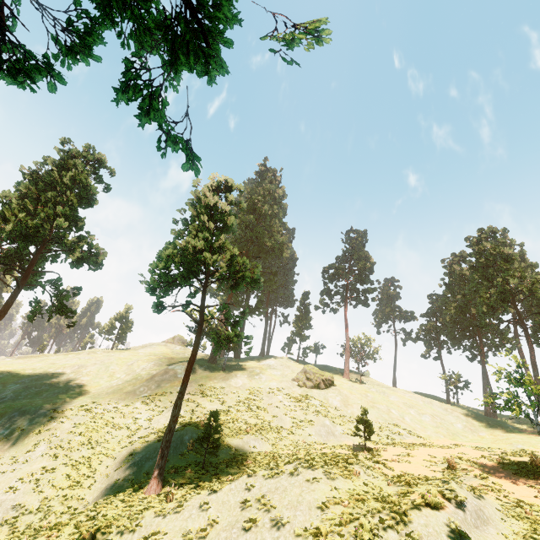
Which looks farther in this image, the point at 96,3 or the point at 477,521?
the point at 477,521

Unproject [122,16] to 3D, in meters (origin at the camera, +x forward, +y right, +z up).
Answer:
(4.61, -2.51, 4.32)

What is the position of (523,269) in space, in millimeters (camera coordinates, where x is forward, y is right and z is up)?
(51625, 48479, 81)

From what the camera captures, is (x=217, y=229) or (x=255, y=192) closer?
(x=217, y=229)

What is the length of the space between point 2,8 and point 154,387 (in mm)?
38865

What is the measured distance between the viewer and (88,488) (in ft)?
65.4

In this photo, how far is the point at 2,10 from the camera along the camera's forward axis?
445 cm

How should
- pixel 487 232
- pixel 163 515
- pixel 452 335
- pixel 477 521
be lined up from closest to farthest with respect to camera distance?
1. pixel 477 521
2. pixel 163 515
3. pixel 487 232
4. pixel 452 335

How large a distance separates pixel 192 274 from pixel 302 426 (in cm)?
2076

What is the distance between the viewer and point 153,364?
44375mm

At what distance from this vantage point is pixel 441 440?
30672 millimetres

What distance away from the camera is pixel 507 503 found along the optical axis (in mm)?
12844

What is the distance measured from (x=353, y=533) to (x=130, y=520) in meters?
11.3

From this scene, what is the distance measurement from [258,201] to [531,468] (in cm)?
5028

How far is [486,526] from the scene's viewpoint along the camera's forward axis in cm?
1055

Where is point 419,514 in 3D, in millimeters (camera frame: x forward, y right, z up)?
(9969, 5530, -9019)

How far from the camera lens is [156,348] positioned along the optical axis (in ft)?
199

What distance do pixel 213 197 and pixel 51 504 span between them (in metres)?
24.9

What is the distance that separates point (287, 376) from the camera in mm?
41625

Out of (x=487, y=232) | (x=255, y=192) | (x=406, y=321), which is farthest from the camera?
(x=406, y=321)

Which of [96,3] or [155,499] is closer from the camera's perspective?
[96,3]

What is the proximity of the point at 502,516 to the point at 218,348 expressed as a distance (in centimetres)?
1657

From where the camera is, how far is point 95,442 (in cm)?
2470
